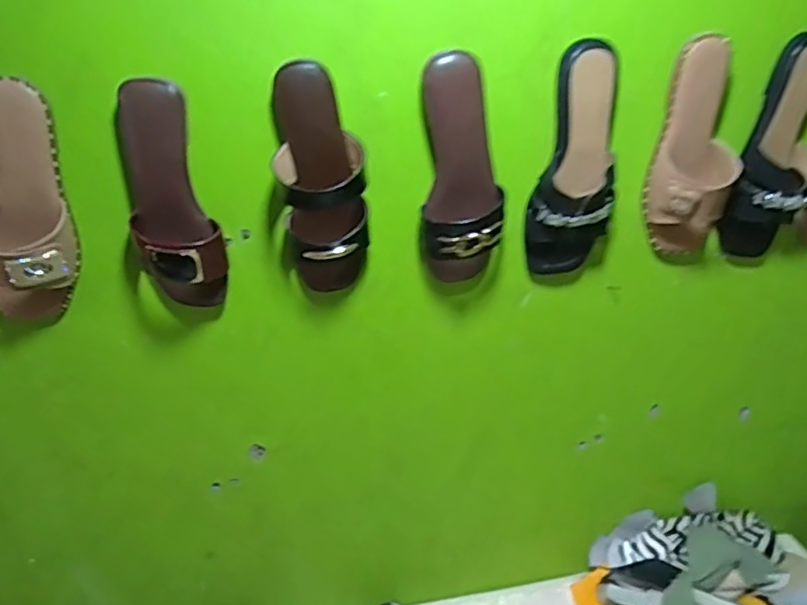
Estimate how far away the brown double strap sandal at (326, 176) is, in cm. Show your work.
Edges: (309, 60), (326, 293)
True size ≈ 23.8 cm
Size in the image = √((326 - 309)² + (293 - 60)²) = 234 px
Focal length ≈ 590 px
Distance from the camera = focal length · true size / size in the image = 590 · 23.8 / 234 = 60.0 cm
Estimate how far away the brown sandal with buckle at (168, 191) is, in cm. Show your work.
Edges: (133, 78), (197, 306)
True size ≈ 24.1 cm
Size in the image = √((197 - 133)² + (306 - 78)²) = 237 px
Distance from the camera = focal length · true size / size in the image = 590 · 24.1 / 237 = 60.0 cm
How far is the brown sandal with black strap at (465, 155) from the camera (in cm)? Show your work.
Edges: (462, 51), (461, 281)
True size ≈ 25.1 cm
Size in the image = √((462 - 461)² + (281 - 51)²) = 230 px
Distance from the camera = focal length · true size / size in the image = 590 · 25.1 / 230 = 64.4 cm
